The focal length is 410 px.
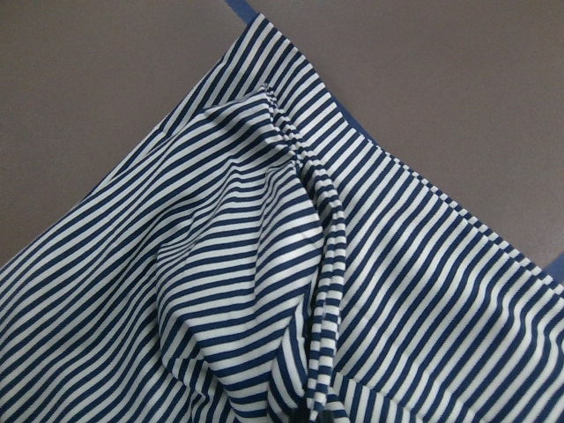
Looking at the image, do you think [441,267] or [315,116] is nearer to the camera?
[441,267]

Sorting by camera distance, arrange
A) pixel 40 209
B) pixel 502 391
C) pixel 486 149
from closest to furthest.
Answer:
pixel 502 391, pixel 486 149, pixel 40 209

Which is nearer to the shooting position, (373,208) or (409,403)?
(409,403)

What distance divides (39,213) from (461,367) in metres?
0.24

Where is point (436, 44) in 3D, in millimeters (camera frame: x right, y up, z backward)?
(89, 98, -237)

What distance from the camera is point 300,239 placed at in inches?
7.95

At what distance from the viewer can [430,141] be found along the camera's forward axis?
22.4 cm

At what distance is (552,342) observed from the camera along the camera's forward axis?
19.3cm

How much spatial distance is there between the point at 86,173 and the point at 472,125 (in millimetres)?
223

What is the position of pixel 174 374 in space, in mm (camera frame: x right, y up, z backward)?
(-55, -81, -207)

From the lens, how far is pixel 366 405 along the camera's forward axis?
0.636 feet

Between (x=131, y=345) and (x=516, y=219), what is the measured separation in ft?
0.69

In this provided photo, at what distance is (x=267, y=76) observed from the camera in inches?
9.60

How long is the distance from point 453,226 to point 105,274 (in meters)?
0.19

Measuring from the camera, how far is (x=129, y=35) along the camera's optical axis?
0.870 ft

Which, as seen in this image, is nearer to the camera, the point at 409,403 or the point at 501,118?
the point at 409,403

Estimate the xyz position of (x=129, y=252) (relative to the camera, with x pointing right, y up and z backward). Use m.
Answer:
(-0.084, -0.021, -0.226)

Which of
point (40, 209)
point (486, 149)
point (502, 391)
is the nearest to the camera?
point (502, 391)

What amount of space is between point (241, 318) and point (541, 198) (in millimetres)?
164

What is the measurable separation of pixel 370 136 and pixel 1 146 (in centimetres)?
22.7

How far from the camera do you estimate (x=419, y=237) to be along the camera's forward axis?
211 mm

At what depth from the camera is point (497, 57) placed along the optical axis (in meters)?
0.23

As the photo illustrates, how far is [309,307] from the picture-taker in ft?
0.63
